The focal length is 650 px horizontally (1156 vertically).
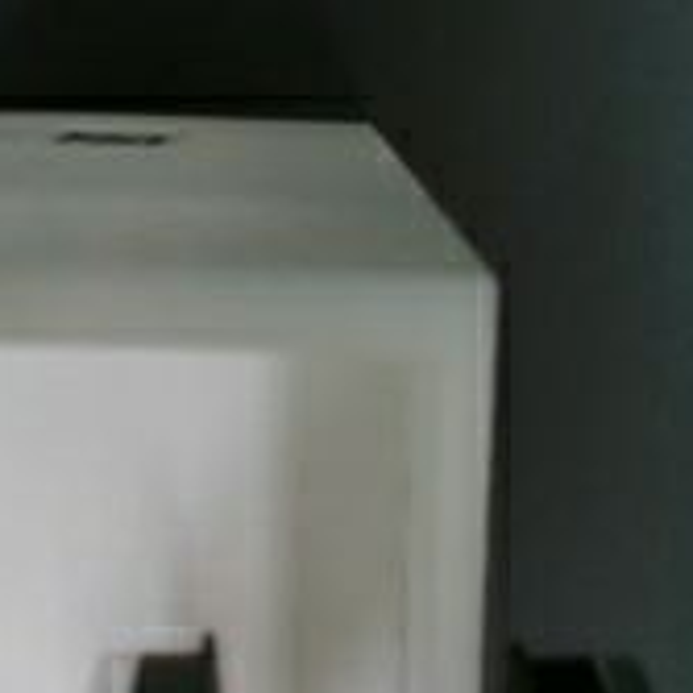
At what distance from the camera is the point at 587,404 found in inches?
7.42

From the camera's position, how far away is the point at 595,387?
7.40 inches

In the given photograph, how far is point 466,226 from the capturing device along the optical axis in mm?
180

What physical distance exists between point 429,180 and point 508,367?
3.7cm

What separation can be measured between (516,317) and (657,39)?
2.12 inches

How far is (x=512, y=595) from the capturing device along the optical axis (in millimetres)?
195

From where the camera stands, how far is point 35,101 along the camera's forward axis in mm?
168

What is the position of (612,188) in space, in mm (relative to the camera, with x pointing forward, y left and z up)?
(181, -72, 24)

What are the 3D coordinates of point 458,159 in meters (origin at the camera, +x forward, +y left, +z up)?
(0.177, -0.030, 0.028)

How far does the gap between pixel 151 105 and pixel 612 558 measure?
0.487 ft

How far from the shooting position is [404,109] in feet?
0.573

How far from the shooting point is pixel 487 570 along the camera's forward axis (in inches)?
7.62

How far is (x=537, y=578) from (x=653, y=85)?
0.083 metres

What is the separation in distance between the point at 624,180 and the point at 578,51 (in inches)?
0.93

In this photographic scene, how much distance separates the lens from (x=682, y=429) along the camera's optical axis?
19.1cm

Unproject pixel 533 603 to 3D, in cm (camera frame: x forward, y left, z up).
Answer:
(19.6, -5.5, -4.3)

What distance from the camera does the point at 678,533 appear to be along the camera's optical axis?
196mm

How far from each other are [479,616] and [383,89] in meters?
0.090
